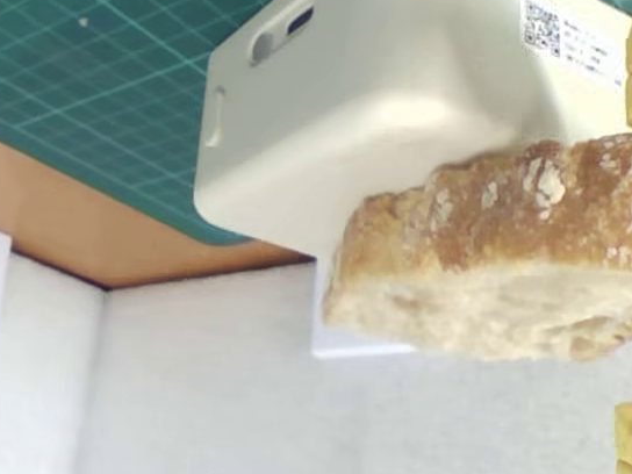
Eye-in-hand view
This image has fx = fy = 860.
Which is closest to the camera between point (105, 436) and the bread @ (552, 241)? Not visible? Then just say 'none'. -> Should be the bread @ (552, 241).
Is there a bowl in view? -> no
